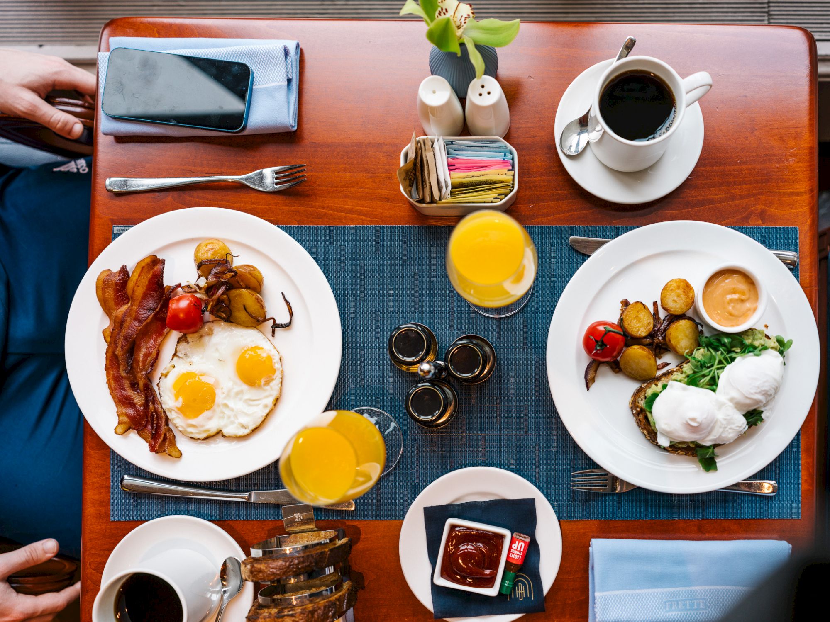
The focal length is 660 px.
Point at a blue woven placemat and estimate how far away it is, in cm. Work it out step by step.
Position in the image: (489, 410)
Endpoints: (115, 231), (797, 440)
Apparent span = √((797 − 115)² + (440 − 231)²) = 713 px
Physical span ≈ 71.8 cm
Distance from the camera = focal length × physical span ÷ apparent span = 660 × 71.8 ÷ 713 = 66.5 cm
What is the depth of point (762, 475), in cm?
64.6
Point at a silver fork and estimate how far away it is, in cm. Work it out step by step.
Position in the image: (621, 485)
Endpoints: (571, 480), (777, 488)
Apparent span = √((777 − 571)² + (488 − 480)²) = 206 px
Physical span ≈ 20.1 cm
Distance from the camera = focal length × physical span ÷ apparent span = 660 × 20.1 ÷ 206 = 64.4 cm
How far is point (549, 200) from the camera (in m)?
0.662
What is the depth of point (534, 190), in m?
0.663
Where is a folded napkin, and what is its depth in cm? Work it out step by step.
Position in the image: (247, 51)
Endpoints: (98, 84), (299, 79)
Apparent span = √((299 − 98)² + (84 − 79)²) = 201 px
Physical span ≈ 20.1 cm
Distance from the camera = focal length × physical span ÷ apparent span = 660 × 20.1 ÷ 201 = 66.0 cm
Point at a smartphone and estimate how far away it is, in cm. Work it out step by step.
Position in the image: (177, 90)
Endpoints: (104, 80), (249, 98)
Apparent span = √((249 − 104)² + (98 − 80)²) = 146 px
Physical span ≈ 14.5 cm
Distance from the camera = focal length × physical span ÷ apparent span = 660 × 14.5 ÷ 146 = 65.5 cm
